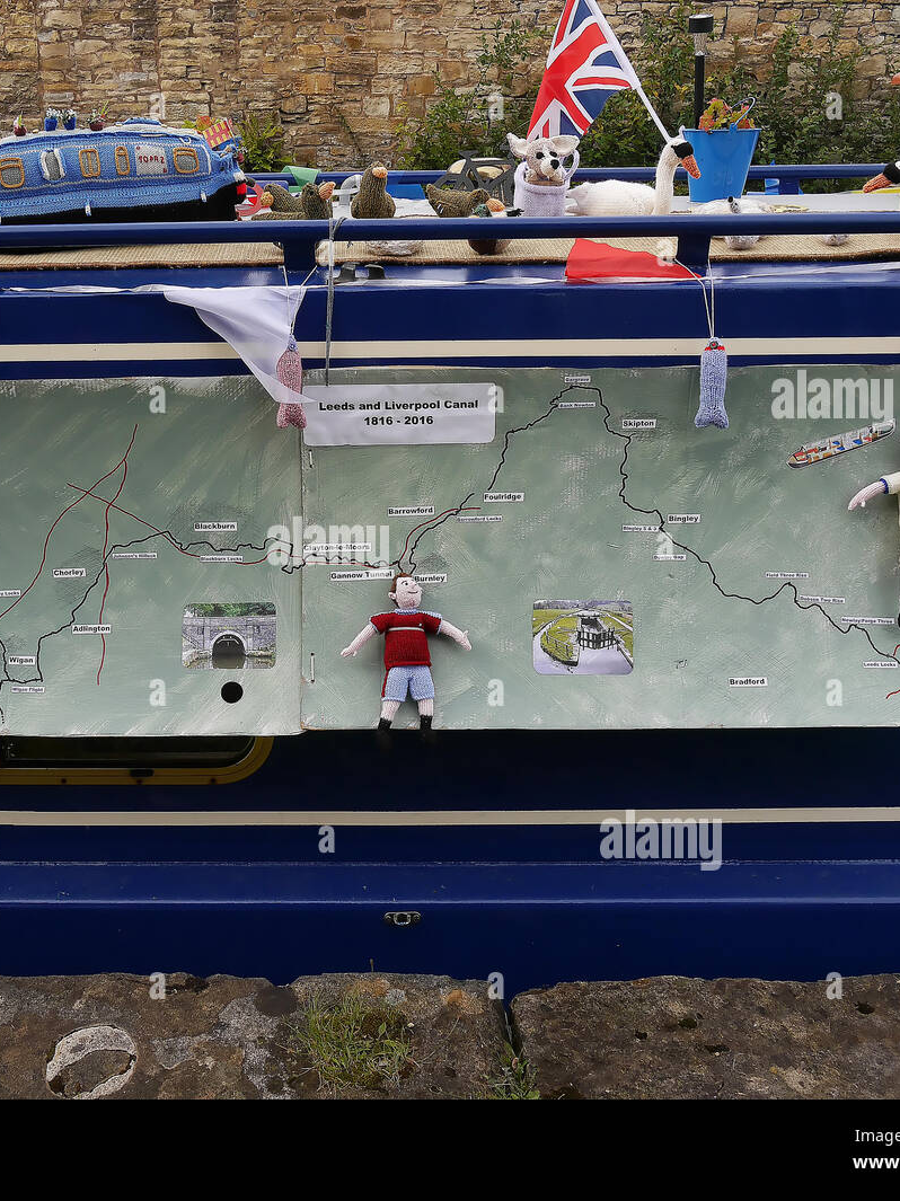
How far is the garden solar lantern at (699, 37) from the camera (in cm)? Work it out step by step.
Endpoints: (698, 14), (698, 128)
Physical size ≈ 39.4 cm
Size in the image = 128 − 14 = 114 px
Focal length ≈ 1260 px
Distance from the camera = focal length × physical size / size in the image = 1260 × 39.4 / 114 = 435.5 cm
